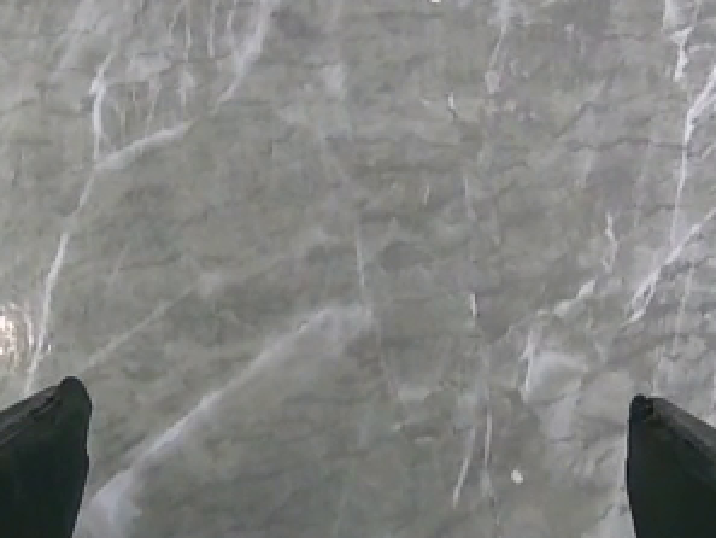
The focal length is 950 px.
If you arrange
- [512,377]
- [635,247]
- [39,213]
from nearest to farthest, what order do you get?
[39,213]
[512,377]
[635,247]

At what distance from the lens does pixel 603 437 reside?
0.30 metres

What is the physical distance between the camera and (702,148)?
0.33 metres

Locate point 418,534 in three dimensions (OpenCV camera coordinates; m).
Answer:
(0.018, 0.079, 0.279)

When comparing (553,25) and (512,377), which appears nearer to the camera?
(512,377)

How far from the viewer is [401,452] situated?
0.924ft

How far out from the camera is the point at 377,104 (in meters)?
0.30

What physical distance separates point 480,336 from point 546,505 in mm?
57

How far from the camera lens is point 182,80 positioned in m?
0.28

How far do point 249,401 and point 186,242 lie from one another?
0.161 feet

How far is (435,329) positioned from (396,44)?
9.1 cm

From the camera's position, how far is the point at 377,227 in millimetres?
291

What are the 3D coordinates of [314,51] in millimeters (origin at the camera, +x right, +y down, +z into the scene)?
(-13, -67, 294)

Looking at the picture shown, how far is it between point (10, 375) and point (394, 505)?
11.4 cm

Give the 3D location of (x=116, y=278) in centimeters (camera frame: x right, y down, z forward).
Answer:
(-6.7, 0.3, 26.6)

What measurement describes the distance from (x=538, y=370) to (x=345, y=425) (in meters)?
0.07

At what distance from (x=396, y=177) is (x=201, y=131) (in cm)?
6.1

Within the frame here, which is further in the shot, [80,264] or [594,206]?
[594,206]

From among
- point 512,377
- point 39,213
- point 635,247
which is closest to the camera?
point 39,213

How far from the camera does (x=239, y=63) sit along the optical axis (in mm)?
287

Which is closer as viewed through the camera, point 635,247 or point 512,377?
point 512,377

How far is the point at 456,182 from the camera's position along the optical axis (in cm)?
30.1

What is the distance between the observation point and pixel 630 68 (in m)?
0.33
